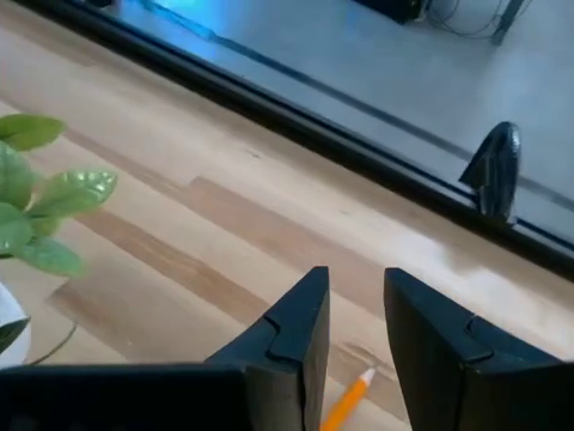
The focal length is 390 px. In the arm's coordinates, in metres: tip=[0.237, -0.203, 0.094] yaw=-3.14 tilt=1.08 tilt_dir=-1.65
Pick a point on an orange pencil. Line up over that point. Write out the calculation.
Orange pencil: pixel (346, 405)
Where the gripper would land: (310, 400)
Offset right in the image ≈ 0.019 m
Offset up in the image ≈ -0.002 m
Image right, in the arm's axes = (cos(yaw), sin(yaw)) = (cos(-3.14), sin(-3.14)) = (-1.000, -0.002)
Image up, in the arm's axes = (-sin(yaw), cos(yaw)) = (0.002, -1.000)
Move = offset right × image right + offset up × image up = 0.019 × (-1.000, -0.002) + (-0.002) × (0.002, -1.000) = (-0.019, 0.002) m
New position = tip + move = (0.237, -0.203) + (-0.019, 0.002) = (0.218, -0.201) m
Length of the move = √((-0.019)² + 0.002²) = 0.019 m
Lined up to begin with (within 0.02 m)? 0.019 < 0.02, so yes
